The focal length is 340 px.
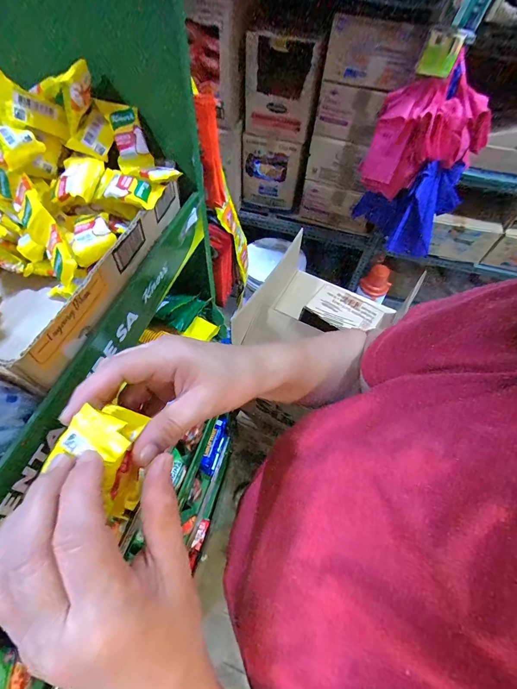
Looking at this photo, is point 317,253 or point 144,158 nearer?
point 144,158

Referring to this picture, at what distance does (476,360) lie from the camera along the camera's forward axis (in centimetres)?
21.3

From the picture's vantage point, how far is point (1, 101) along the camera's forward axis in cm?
29.0

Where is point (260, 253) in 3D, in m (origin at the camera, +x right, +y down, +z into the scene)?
(0.007, -0.427, 1.571)

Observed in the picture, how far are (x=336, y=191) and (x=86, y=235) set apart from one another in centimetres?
117.0

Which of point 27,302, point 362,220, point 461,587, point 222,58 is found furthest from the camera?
point 362,220

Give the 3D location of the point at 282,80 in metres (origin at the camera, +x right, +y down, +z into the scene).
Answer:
(0.073, -0.816, 1.039)

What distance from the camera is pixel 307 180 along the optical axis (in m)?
1.305

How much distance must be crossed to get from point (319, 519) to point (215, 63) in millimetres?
1258

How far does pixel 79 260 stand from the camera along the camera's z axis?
299mm

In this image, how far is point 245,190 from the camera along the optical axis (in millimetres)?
1385

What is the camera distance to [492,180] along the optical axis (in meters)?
1.072

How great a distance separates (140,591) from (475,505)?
17.0cm

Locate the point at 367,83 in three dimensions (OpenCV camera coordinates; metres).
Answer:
(0.319, -0.764, 0.982)

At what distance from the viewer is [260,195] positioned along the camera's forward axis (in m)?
1.390

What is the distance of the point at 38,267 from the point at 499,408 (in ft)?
1.333

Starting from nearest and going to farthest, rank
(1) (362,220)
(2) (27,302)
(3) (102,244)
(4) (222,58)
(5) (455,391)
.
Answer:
(5) (455,391), (3) (102,244), (2) (27,302), (4) (222,58), (1) (362,220)

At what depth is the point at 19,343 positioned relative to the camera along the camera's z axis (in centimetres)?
31.4

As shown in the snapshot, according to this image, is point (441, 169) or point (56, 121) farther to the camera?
point (441, 169)

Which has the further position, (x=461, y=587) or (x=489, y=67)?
(x=489, y=67)

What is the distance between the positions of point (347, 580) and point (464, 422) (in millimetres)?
121

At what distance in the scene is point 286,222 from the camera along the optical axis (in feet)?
4.777

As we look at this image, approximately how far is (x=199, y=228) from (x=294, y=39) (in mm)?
881
